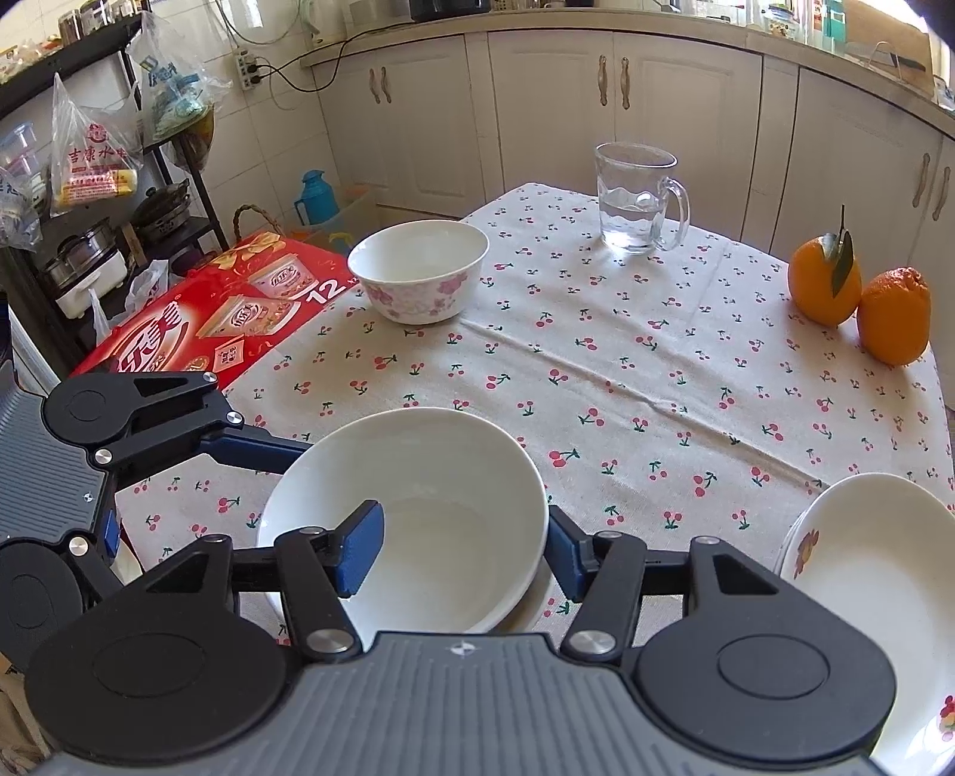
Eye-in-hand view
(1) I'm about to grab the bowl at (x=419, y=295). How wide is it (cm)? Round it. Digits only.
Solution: 9
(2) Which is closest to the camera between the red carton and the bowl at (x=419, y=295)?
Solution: bowl
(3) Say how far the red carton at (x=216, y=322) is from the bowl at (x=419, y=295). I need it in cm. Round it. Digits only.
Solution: 31
